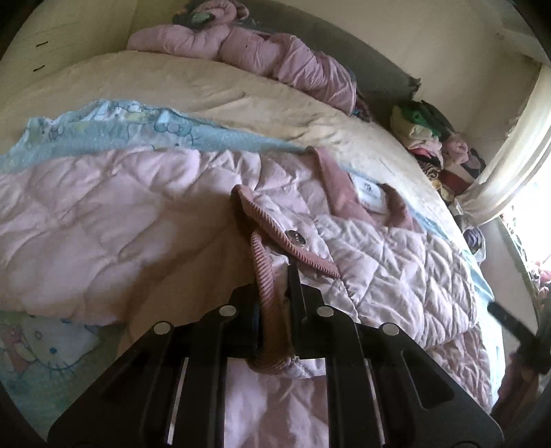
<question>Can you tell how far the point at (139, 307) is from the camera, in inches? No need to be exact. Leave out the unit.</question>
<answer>4</answer>
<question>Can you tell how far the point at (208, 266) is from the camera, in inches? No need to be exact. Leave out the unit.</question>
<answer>5</answer>
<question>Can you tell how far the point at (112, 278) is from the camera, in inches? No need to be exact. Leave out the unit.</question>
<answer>4</answer>
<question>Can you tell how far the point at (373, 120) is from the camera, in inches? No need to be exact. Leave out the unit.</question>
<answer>57</answer>
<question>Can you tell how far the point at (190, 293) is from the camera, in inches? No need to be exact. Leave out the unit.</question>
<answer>5</answer>
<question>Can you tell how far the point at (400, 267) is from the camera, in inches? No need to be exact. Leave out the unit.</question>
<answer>8</answer>
